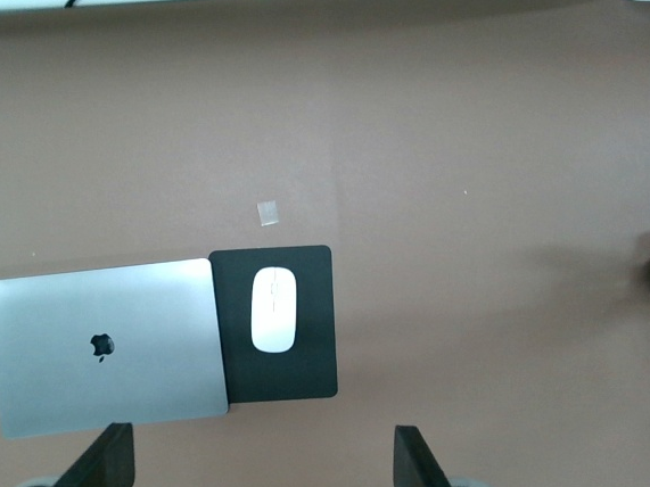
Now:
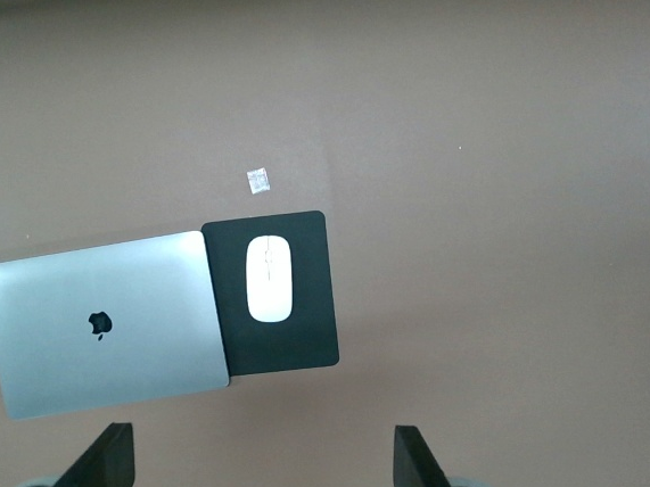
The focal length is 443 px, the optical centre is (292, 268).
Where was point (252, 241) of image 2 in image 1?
[258, 272]
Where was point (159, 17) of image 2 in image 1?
[180, 46]
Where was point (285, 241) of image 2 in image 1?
[291, 274]
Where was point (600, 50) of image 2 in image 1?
[602, 107]
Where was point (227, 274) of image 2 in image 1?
[231, 303]
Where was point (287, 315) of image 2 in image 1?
[289, 346]
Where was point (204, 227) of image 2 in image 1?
[211, 254]
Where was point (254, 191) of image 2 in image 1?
[263, 223]
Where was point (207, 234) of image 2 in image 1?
[214, 263]
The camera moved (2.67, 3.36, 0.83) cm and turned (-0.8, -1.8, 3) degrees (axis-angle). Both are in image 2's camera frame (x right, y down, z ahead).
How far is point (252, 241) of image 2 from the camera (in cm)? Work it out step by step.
Same point in image 1: (258, 272)
Lens distortion: small
Without the rotation = (258, 272) rotated by (0.8, 1.8, -3) degrees = (272, 267)
Parallax in y = 267 - 241 = 26 px
Pixels from centre = 267 - 268 = -1 px
Depth = (focal length · move down - pixels from centre · move ahead) / parallax = (443 · 3.36 - (-1) · 0.83) / 26 = (1488.48 - (-0.83)) / 26 = 1489.31 / 26 = 57.3 cm
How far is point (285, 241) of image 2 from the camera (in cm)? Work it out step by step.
Same point in image 1: (291, 274)
Lens distortion: small
Without the rotation = (291, 274) rotated by (0.8, 1.8, -3) degrees = (305, 267)
Parallax in y = 267 - 241 = 26 px
Pixels from centre = 267 - 268 = -1 px
Depth = (focal length · move down - pixels from centre · move ahead) / parallax = (443 · 3.36 - (-1) · 0.83) / 26 = (1488.48 - (-0.83)) / 26 = 1489.31 / 26 = 57.3 cm
